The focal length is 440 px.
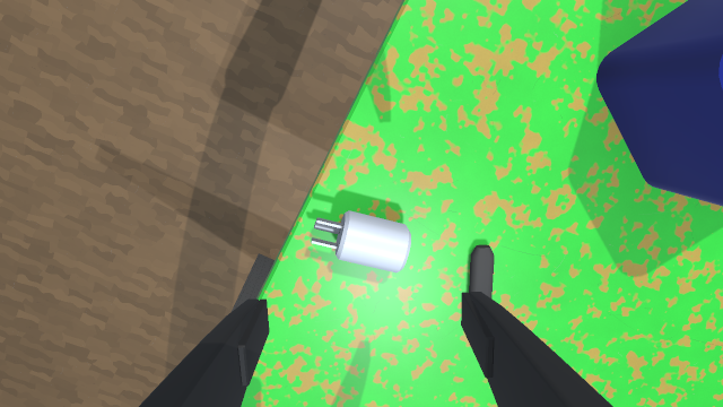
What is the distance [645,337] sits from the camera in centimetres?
31.4

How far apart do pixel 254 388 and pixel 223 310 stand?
835mm

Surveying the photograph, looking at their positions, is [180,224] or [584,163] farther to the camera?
[180,224]

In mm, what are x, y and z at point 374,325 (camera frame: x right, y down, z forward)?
(9, 82, 298)

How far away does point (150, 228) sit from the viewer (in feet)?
3.362

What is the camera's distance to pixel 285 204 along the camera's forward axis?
1.032 metres

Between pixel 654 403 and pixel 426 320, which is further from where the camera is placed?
pixel 654 403

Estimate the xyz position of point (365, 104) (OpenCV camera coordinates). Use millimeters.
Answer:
(2, -59, 264)

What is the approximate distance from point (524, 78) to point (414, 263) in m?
0.133

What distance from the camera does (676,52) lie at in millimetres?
209

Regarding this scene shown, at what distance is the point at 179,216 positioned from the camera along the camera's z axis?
1.022 metres

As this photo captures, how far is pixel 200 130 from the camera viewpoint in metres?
0.981

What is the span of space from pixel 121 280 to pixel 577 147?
1.067 meters

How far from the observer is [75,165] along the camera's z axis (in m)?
0.981

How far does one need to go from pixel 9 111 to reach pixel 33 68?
0.108 metres

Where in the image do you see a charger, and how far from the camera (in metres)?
[367, 241], 0.250 metres

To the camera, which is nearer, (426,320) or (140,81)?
(426,320)

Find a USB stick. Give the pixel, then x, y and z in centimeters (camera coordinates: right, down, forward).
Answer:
(481, 270), at (7.7, 4.3, 28.3)

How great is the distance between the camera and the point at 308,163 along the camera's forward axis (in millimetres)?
1013
